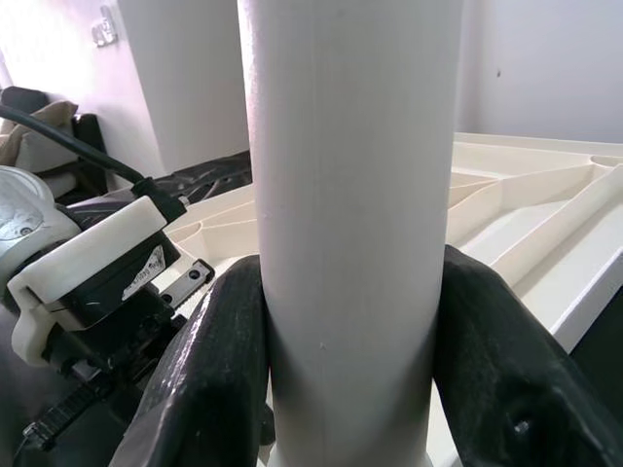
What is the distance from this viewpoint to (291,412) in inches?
2.96

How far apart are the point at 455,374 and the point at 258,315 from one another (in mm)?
35

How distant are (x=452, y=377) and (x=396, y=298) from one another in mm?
19

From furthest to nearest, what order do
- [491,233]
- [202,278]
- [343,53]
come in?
1. [491,233]
2. [202,278]
3. [343,53]

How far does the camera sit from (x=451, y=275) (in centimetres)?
7.1

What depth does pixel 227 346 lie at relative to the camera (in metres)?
0.060

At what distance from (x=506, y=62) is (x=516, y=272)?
0.475 m

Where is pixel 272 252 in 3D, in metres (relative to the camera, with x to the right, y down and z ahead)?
(-0.007, 0.004, 0.068)

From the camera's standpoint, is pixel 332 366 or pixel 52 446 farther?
pixel 52 446

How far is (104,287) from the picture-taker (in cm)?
14.3

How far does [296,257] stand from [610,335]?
0.227 m

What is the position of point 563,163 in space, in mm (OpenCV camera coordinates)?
(290, -75, 449)

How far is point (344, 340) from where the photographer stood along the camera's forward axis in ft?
0.214

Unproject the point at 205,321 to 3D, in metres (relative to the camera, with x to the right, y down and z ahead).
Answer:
(-0.017, 0.015, 0.064)

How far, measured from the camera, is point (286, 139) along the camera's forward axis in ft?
0.201

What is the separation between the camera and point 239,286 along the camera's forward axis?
0.072 meters

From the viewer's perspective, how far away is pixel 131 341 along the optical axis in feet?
0.602

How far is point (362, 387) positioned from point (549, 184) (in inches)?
16.21

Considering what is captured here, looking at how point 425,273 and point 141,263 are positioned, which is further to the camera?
point 141,263

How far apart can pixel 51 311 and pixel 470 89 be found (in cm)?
68.6

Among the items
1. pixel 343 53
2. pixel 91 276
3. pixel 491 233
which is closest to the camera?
pixel 343 53

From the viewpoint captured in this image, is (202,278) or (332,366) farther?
(202,278)

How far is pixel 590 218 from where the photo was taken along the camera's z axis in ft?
1.084
